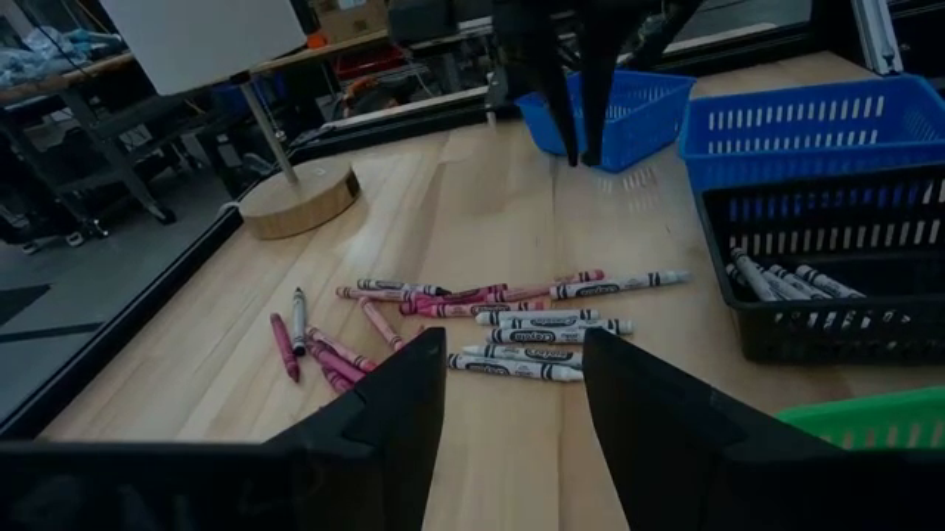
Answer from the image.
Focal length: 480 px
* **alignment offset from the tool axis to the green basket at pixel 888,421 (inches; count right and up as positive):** 5.1, -1.9
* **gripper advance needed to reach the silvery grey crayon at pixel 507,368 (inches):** 5.9
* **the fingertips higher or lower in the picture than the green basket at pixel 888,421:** higher
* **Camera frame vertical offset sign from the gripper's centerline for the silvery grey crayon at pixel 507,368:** down
